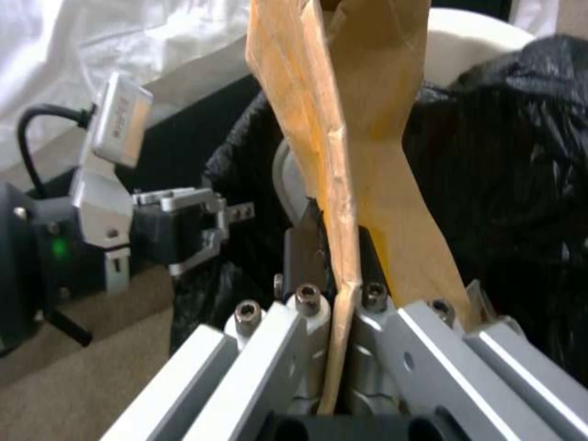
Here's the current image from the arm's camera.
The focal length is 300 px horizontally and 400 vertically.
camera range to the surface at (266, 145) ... 248 millimeters.
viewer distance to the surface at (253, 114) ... 236 millimeters.
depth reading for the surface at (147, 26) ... 394 millimeters.
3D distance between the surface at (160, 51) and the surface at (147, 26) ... 28 millimeters.
